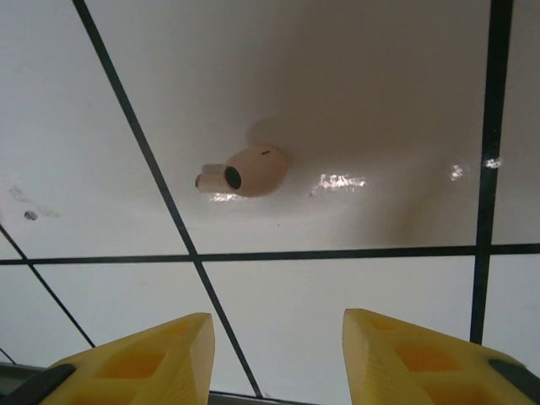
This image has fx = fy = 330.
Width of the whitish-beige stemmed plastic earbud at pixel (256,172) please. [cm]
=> 1.3 centimeters wide.
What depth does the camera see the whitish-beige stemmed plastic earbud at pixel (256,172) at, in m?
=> Roughly 0.091 meters.
